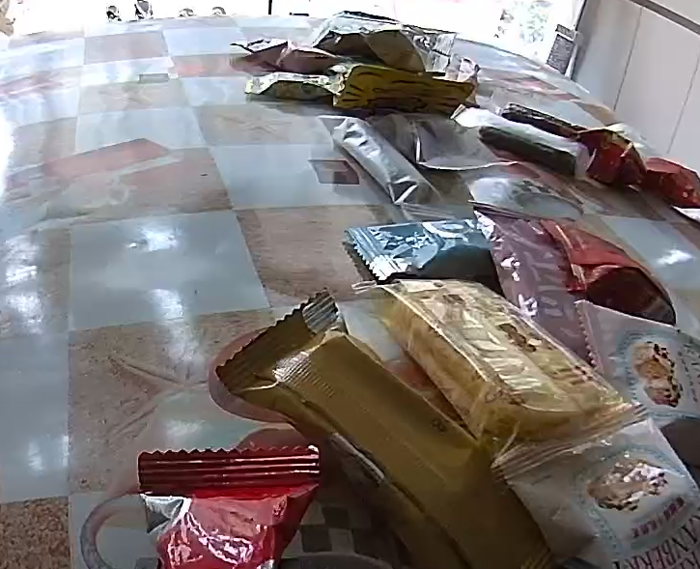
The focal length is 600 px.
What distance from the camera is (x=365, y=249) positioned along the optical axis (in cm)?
21.2

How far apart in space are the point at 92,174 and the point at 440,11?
1642 mm

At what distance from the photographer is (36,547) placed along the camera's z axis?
106 mm

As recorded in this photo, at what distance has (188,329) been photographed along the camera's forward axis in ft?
0.556

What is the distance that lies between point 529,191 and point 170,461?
0.237 m

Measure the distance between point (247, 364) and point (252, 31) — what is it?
0.411 meters

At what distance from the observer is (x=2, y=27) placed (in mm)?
1265

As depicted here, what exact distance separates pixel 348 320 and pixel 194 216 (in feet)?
0.253

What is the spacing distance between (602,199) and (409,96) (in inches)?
4.64

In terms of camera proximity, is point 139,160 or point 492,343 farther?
point 139,160

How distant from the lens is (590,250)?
0.206 meters

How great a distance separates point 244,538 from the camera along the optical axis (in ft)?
0.323

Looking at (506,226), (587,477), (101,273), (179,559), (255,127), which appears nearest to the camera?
(179,559)

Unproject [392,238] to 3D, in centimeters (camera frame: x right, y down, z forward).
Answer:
(1.6, -1.7, 21.6)

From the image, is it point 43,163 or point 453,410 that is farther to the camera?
point 43,163

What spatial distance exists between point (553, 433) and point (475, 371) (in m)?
0.024

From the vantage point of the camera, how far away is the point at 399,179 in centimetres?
24.6

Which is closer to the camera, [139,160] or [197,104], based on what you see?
[139,160]

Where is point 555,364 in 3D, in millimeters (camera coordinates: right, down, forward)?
(53, 18, 146)

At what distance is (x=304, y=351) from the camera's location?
5.54 inches

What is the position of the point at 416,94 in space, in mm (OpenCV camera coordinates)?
(39, -104, 310)

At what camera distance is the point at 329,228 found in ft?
0.744

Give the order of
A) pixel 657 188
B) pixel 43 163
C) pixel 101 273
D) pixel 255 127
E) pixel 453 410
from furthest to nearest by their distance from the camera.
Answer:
pixel 657 188
pixel 255 127
pixel 43 163
pixel 101 273
pixel 453 410
